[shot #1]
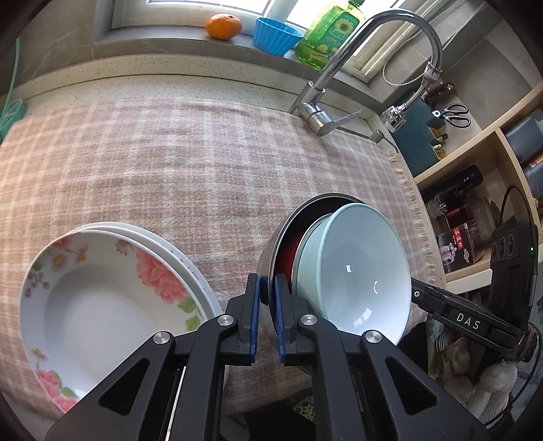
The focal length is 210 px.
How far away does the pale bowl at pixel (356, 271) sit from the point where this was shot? ~14.6 cm
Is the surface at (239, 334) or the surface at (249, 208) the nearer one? The surface at (239, 334)
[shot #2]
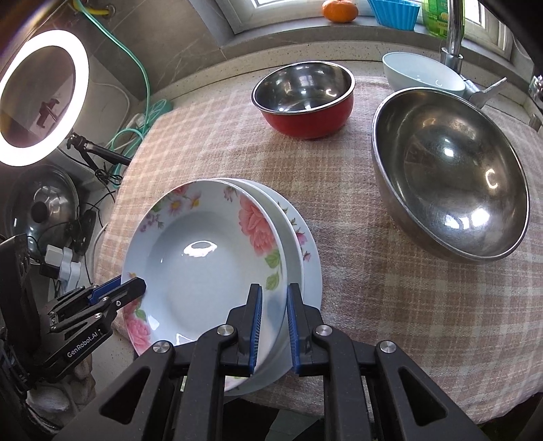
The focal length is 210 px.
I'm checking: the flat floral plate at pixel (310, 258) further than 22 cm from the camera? Nope
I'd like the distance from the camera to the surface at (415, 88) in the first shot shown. ~42.4 cm
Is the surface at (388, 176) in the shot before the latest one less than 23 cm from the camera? Nope
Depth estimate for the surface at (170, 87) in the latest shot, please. ~43.0 cm
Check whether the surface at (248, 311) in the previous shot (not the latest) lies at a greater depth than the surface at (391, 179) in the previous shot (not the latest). Nope
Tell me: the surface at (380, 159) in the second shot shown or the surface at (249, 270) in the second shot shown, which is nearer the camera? The surface at (380, 159) in the second shot shown
